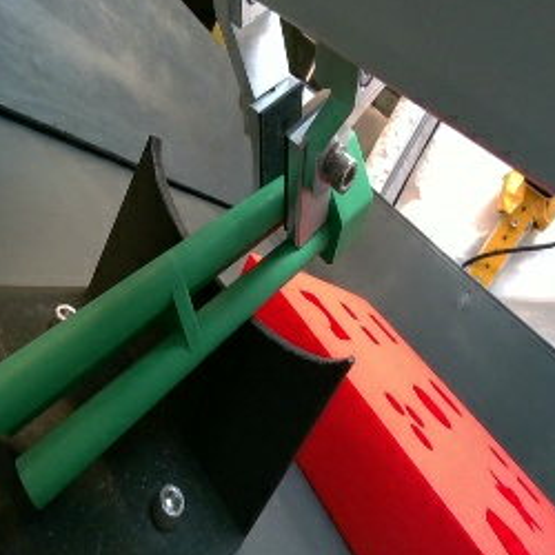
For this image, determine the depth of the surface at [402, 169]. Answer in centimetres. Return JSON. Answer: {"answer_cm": 59.4}
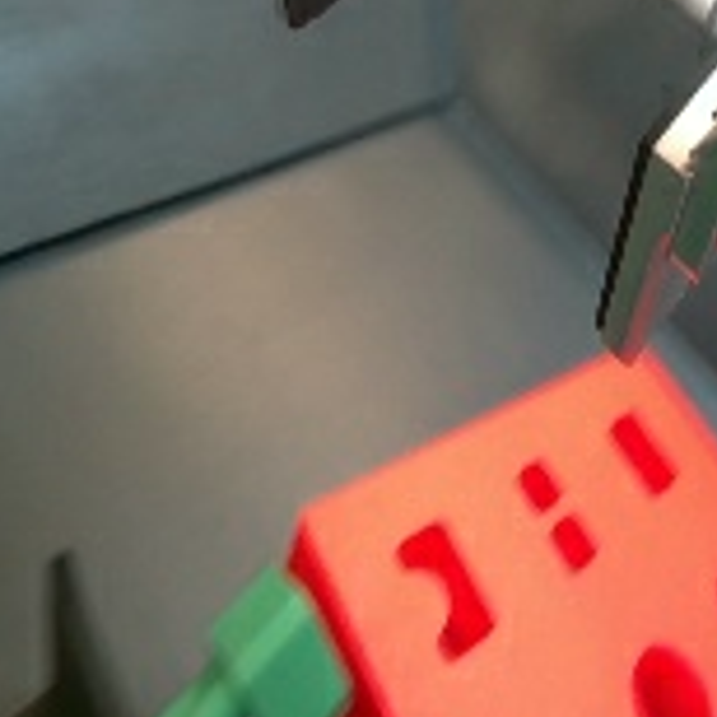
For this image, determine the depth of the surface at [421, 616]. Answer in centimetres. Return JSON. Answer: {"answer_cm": 28.9}
